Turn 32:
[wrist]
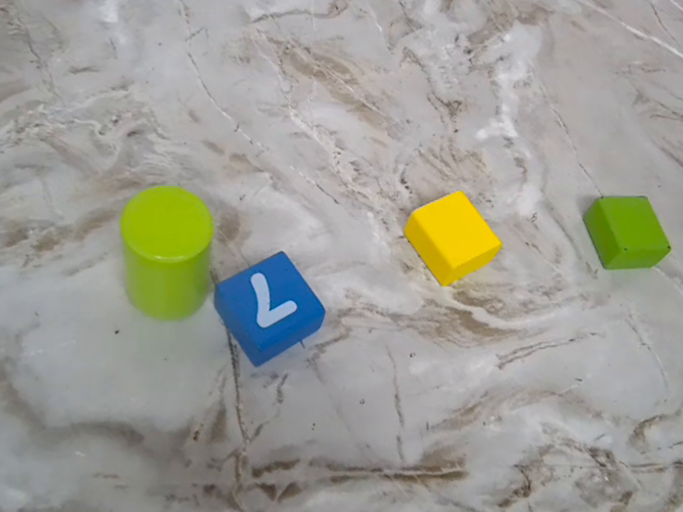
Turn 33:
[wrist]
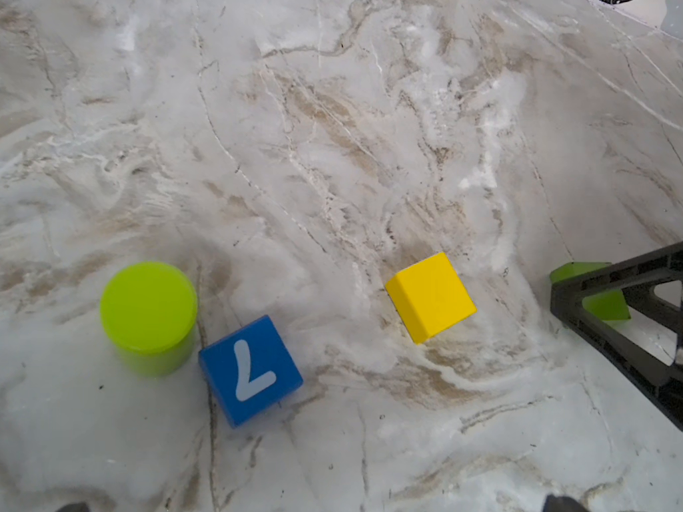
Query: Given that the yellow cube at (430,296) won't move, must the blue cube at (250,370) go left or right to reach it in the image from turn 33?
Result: right
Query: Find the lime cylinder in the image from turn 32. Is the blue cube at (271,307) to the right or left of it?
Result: right
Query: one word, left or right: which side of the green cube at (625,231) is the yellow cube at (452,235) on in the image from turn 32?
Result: left
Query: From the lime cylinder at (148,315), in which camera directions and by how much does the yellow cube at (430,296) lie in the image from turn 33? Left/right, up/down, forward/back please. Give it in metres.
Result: right: 0.104 metres, then up: 0.003 metres, then forward: 0.057 metres
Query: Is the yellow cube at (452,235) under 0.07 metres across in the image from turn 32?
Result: yes
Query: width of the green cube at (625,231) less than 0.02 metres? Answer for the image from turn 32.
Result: no
